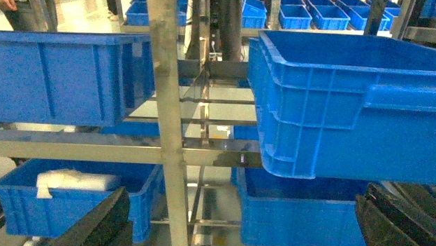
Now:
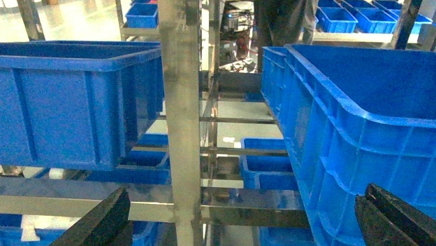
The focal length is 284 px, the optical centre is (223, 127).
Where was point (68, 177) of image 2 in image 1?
[79, 131]
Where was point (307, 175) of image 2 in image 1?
[264, 124]
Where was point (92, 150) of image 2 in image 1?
[98, 109]
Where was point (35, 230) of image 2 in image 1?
[49, 189]
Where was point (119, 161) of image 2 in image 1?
[119, 119]
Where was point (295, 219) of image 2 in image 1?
[257, 159]
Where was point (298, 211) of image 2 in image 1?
[258, 153]
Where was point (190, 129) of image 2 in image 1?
[172, 84]
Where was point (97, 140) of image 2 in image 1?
[102, 102]
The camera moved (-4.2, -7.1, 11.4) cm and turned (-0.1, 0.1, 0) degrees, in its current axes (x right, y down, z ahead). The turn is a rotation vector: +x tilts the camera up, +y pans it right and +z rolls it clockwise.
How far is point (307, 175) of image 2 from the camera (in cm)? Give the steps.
Same point in image 1: (264, 124)
Lens distortion: small
Without the rotation = (264, 124) rotated by (0.1, -0.1, 0) degrees = (263, 124)
Shift in y = 124 − 175 = -51 px
Pixels from centre = 124 − 127 = -3 px
Depth = (focal length × move down − pixels from centre × move ahead) / shift = (284 × (-7.1) − (-3) × 11.4) / (-51) = (-2016.4 − (-34.2)) / (-51) = -1982.2 / (-51) = 38.9 cm
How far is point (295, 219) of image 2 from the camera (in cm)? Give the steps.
Same point in image 1: (257, 159)
Lens distortion: small
Without the rotation = (257, 159) rotated by (0.1, -0.1, 0) degrees = (256, 158)
Shift in y = 158 − 219 = -61 px
Pixels from centre = 158 − 127 = 31 px
Depth = (focal length × move down − pixels from centre × move ahead) / shift = (284 × (-7.1) − 31 × 11.4) / (-61) = (-2016.4 − 353.4) / (-61) = -2369.8 / (-61) = 38.8 cm
